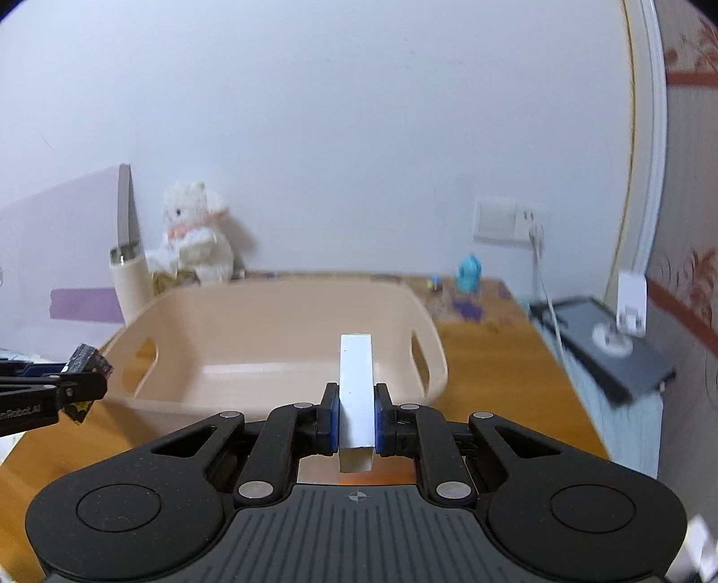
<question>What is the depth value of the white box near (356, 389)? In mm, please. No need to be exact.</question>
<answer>127</answer>
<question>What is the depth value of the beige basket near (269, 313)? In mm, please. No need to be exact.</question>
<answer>387</answer>
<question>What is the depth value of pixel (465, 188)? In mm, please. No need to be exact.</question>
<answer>615</answer>
